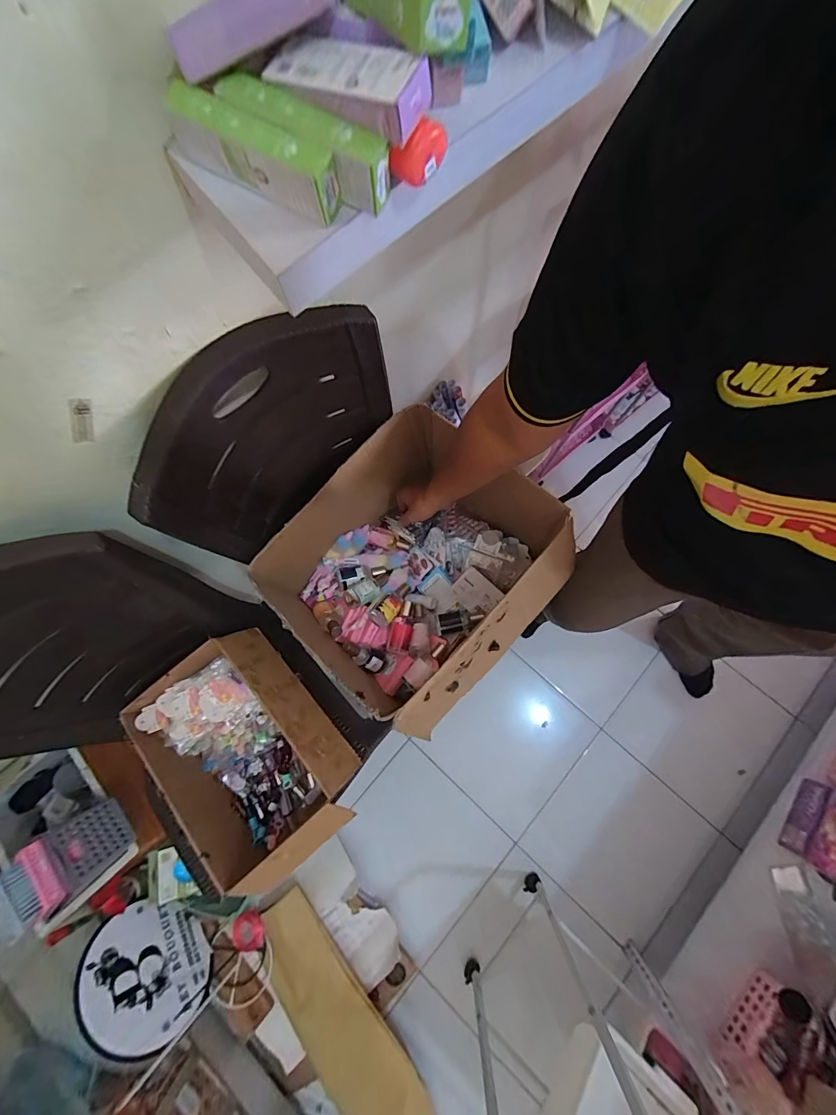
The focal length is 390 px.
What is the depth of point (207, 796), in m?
0.62
